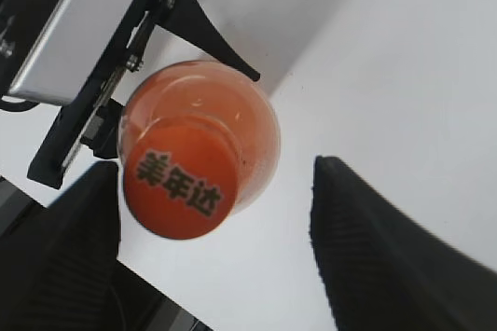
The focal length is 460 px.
From the hand camera, give the orange cap at (179, 178)'s vertical offset from the gripper centerline. Answer: up 0.012m
How far back from the lens is the bottle at (200, 133)? Answer: roughly 0.108m
How much do the fingers need to go left or right to get in line with the orange cap at (179, 178)? Answer: left 0.009m
